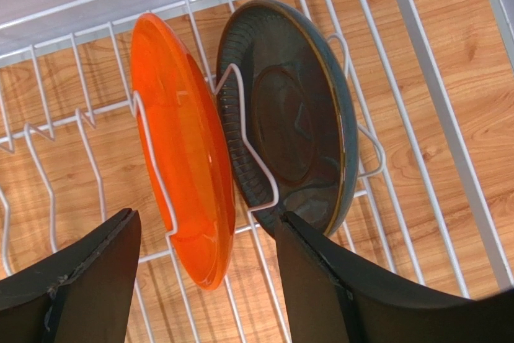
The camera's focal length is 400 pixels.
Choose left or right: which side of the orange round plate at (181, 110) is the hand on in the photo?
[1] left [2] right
[2] right
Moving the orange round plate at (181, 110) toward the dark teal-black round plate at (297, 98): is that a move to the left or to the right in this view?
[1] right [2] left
[1] right
